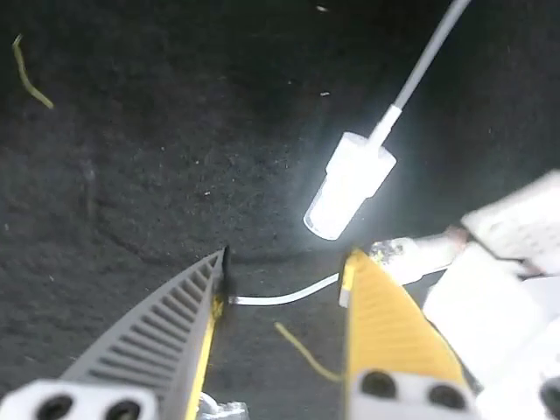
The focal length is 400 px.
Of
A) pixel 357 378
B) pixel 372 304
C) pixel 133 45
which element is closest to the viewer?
pixel 357 378

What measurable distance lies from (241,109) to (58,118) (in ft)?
0.22

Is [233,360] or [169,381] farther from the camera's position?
[233,360]

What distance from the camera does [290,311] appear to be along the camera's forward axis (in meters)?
0.21

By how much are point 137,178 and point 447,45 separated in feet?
0.44

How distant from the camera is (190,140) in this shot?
0.16 metres

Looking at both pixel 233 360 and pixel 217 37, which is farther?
pixel 233 360

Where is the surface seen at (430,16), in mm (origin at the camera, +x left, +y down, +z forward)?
(-60, -71, 152)

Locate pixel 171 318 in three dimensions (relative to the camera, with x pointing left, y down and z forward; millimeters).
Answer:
(25, 29, 100)

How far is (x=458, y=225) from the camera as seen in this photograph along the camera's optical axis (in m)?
0.20

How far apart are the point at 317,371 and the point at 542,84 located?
0.624ft

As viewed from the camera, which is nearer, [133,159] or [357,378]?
[357,378]

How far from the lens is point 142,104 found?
0.15 meters

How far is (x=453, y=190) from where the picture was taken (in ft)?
0.63

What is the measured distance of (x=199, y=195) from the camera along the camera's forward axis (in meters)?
0.17

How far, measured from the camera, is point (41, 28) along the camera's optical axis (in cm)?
13.3

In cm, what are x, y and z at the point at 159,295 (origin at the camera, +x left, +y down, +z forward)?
(3.0, 2.4, 10.7)

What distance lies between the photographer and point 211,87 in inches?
5.92

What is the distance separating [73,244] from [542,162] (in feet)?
0.72

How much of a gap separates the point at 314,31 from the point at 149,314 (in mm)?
113

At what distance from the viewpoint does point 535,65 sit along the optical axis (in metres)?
0.17

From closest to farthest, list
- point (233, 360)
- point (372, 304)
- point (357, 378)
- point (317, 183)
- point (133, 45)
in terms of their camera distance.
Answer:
point (357, 378)
point (372, 304)
point (133, 45)
point (317, 183)
point (233, 360)

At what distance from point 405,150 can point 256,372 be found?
0.15 meters
